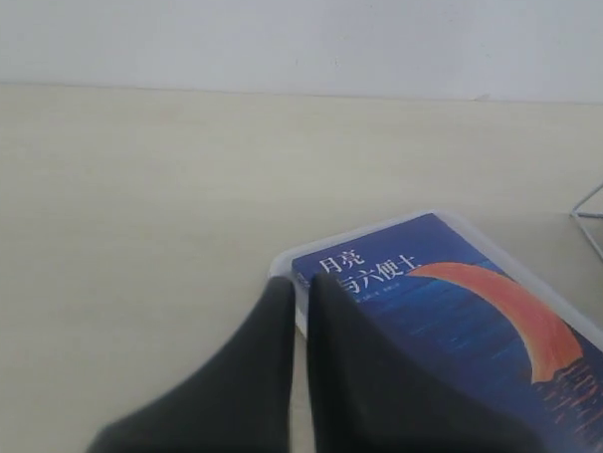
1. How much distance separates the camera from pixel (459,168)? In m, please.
Its depth is about 0.543 m.
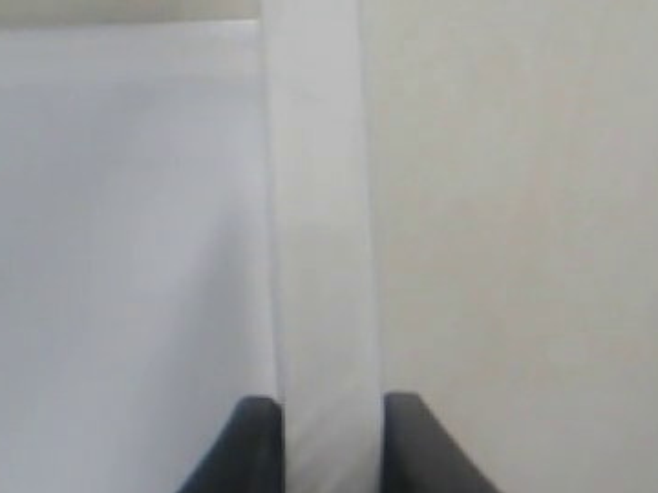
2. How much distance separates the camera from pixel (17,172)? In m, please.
Its depth is about 0.318 m.
